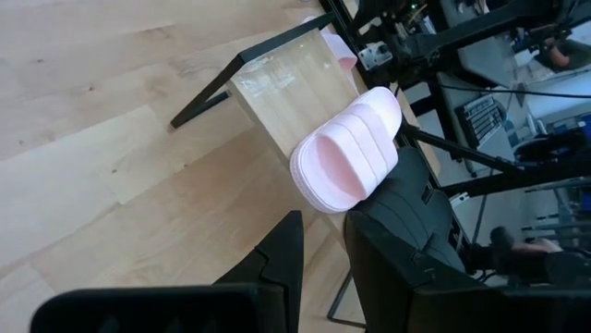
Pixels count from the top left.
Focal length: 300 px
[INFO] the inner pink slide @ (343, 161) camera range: 32.3 cm
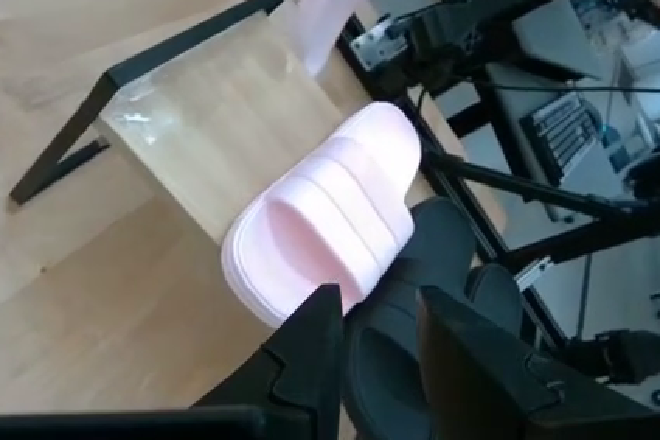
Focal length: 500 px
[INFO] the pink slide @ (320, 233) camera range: 31.1 cm
